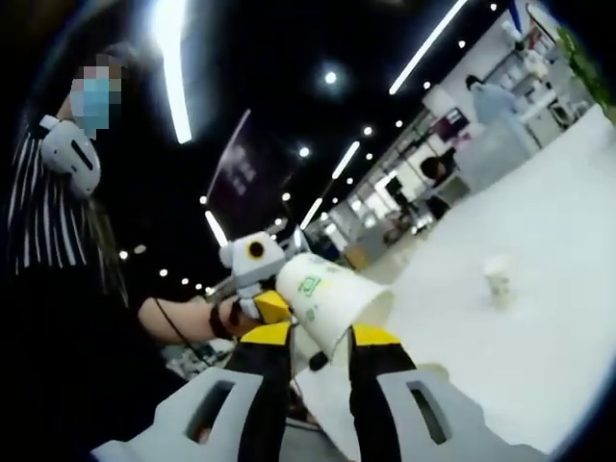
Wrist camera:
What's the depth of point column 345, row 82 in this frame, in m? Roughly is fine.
around 2.56 m
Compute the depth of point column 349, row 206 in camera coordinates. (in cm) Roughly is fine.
around 567 cm
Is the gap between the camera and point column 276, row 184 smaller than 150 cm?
yes
